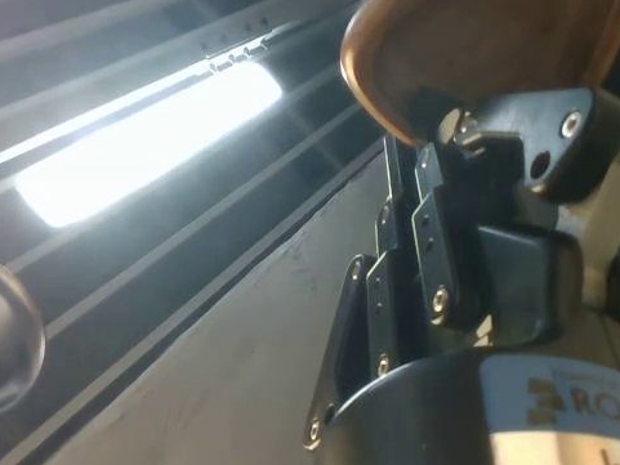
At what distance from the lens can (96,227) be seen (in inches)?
86.12

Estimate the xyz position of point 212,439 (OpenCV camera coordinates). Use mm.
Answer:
(-243, 517, 1964)

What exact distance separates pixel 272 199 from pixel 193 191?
292 mm

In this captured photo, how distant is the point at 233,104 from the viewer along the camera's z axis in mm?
2540

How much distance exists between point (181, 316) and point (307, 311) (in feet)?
1.313

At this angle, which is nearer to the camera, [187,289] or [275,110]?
[187,289]

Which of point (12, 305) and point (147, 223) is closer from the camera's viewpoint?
point (12, 305)

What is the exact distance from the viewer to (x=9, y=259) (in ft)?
6.585

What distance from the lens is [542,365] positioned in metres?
0.115

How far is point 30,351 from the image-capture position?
165.1cm

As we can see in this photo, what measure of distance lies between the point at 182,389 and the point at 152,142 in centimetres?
72.6

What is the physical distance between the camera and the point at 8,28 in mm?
2413

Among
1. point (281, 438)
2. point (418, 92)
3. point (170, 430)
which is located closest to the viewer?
point (418, 92)

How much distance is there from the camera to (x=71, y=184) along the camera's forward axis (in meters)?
2.057

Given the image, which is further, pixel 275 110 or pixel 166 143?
pixel 275 110

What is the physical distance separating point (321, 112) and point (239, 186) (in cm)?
59.8

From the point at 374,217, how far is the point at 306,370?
74.3cm

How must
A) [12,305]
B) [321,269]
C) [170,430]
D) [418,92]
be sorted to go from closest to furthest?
[418,92]
[12,305]
[170,430]
[321,269]

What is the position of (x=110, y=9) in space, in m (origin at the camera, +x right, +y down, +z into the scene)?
(-0.630, -0.705, 2.520)

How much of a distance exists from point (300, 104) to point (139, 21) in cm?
64.0

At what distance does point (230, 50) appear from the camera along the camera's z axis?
2649 millimetres

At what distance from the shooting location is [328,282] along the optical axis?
8.130 ft

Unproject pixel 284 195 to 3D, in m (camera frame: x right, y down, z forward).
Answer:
(-0.088, -0.127, 2.668)
